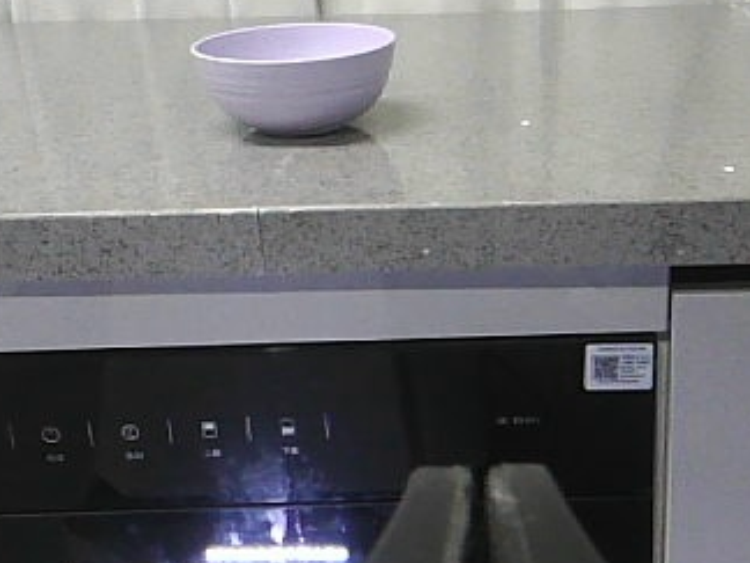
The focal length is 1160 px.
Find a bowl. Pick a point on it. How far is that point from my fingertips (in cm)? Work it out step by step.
Where the fingertips would meet: at (483, 557), depth ≈ 12.0 cm
Bowl: at (290, 79), depth ≈ 70.5 cm
Ahead = object depth - fingertip depth = 70.5 - 12.0 = 58.5 cm
Right of the fingertips ≈ -11.7 cm
Down from the fingertips ≈ -14.5 cm
Total distance = √(ahead² + right² + down²) = √(58.5² + (-11.7)² + (-14.5)²) = 61.4 cm
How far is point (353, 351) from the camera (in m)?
0.673
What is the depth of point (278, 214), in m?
0.623
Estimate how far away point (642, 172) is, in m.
0.664
